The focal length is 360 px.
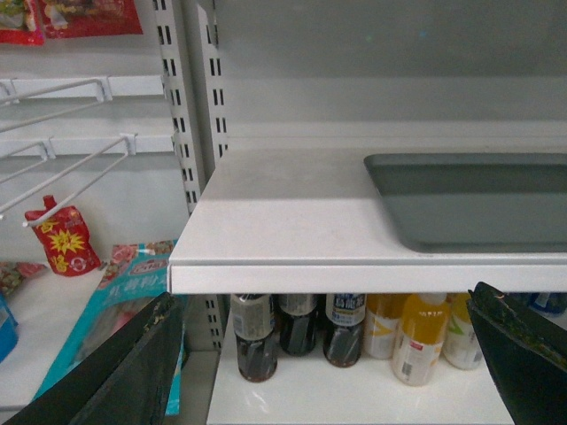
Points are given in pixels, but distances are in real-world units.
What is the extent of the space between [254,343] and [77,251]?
0.423 meters

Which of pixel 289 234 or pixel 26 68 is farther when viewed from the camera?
pixel 26 68

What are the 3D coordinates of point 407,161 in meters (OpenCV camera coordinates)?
(0.184, -0.092, 0.562)

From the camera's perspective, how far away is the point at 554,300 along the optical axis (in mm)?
652

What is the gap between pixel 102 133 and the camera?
624 mm

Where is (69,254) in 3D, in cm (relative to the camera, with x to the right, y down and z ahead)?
(-43.4, 6.8, 70.0)

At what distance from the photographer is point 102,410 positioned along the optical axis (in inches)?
2.63

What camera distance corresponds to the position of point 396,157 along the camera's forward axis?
565 millimetres

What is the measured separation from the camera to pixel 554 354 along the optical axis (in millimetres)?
72

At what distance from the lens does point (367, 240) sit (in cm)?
38.9

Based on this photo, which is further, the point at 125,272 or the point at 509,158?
the point at 125,272

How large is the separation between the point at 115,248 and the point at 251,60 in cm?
47.0

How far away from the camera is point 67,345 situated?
0.547 meters

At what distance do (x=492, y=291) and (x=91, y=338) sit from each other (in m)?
0.600

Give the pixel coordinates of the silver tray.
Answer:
(469, 199)

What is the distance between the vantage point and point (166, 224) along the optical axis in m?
0.738

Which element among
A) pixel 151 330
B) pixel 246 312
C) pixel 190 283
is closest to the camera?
pixel 151 330

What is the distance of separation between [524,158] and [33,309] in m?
0.878
